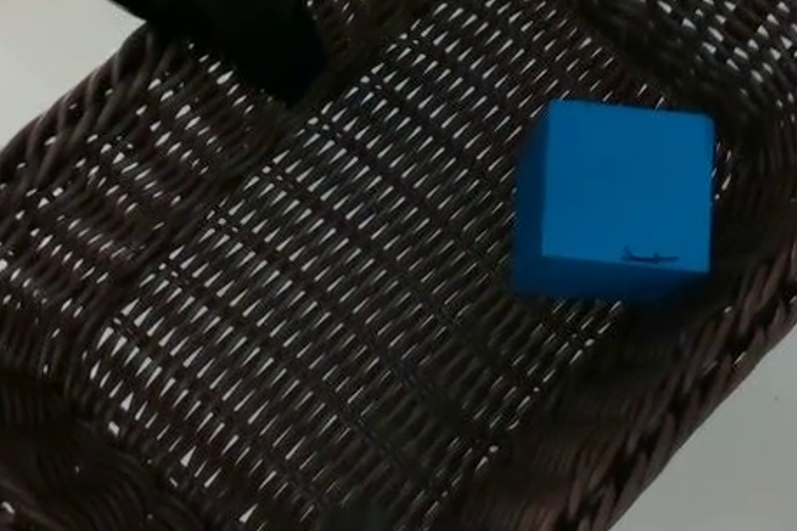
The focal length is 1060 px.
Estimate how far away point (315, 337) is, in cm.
43.6
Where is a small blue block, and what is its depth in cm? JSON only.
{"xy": [612, 213], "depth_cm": 37.4}
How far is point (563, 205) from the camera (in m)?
0.375
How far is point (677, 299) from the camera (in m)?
0.391
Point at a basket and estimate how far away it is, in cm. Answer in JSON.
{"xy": [212, 317], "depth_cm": 44.0}
